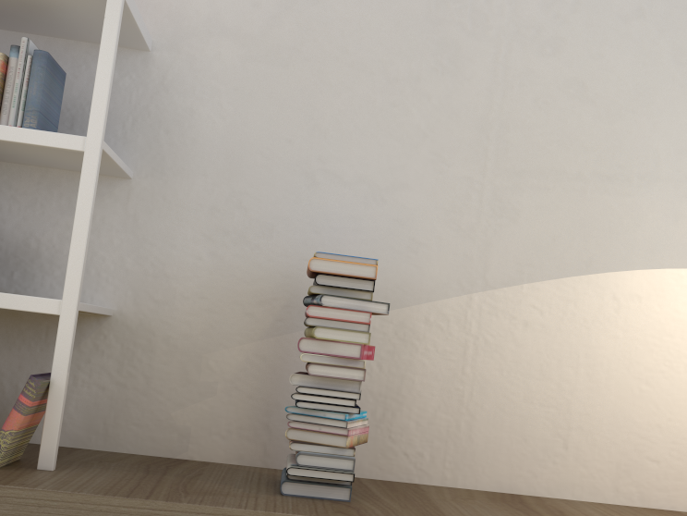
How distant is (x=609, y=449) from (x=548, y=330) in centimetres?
47

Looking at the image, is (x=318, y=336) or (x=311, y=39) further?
(x=311, y=39)

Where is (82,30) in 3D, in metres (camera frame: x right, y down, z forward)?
(-0.85, -0.74, 2.73)

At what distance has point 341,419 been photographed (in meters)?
2.33

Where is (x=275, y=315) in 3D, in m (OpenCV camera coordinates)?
(-0.23, 0.20, 2.79)

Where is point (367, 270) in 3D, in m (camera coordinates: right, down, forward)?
(0.07, 0.04, 2.37)

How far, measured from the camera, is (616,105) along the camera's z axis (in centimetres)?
294

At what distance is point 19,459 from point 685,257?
230 cm

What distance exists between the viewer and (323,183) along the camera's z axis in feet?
9.33

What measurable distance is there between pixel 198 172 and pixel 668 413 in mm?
1843

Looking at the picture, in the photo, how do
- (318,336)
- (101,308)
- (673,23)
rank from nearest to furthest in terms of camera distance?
(318,336)
(101,308)
(673,23)

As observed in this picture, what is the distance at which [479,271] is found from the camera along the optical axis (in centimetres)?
285

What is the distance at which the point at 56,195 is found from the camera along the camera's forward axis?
2.78m

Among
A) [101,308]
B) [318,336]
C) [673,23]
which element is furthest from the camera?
[673,23]

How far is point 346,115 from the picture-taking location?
2.88 m

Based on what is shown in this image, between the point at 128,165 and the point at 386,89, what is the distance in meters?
0.92

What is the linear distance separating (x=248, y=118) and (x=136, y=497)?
137 cm

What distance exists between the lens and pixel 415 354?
2.80m

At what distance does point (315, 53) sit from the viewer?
9.49 ft

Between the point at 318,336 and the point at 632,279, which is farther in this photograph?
the point at 632,279

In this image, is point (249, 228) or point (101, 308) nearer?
point (101, 308)

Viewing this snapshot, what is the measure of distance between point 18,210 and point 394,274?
1277 millimetres

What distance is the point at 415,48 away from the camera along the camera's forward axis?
2917 millimetres
